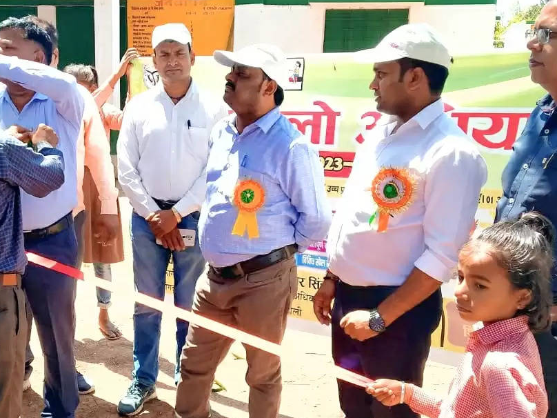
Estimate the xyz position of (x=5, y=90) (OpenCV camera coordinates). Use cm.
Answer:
(-138, -61, 341)

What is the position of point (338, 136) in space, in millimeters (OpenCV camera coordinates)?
(404, -486, 4753)

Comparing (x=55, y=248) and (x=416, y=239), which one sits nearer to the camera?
(x=416, y=239)

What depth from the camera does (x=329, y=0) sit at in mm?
11528

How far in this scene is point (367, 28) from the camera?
1173cm

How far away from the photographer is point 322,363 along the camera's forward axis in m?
3.24

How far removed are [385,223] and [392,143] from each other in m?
0.32

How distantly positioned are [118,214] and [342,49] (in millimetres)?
8100

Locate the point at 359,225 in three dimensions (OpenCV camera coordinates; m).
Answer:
(0.31, 0.07, 2.71)

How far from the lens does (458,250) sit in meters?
2.54

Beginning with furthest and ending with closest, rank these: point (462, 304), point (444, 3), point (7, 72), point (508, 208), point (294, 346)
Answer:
point (444, 3), point (294, 346), point (7, 72), point (508, 208), point (462, 304)

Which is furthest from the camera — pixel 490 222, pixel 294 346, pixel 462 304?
pixel 294 346

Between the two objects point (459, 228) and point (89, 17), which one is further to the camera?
point (89, 17)

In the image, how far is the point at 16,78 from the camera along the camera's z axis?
3020 mm

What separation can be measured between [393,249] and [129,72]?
399cm

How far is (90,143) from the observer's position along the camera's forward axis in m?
4.23

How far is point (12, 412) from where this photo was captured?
8.84 ft

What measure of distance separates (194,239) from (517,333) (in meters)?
2.52

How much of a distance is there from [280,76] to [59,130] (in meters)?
1.13

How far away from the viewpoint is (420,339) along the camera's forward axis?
2696mm

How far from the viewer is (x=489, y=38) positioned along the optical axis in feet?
37.8

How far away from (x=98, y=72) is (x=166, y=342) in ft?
24.9

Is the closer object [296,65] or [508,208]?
[508,208]
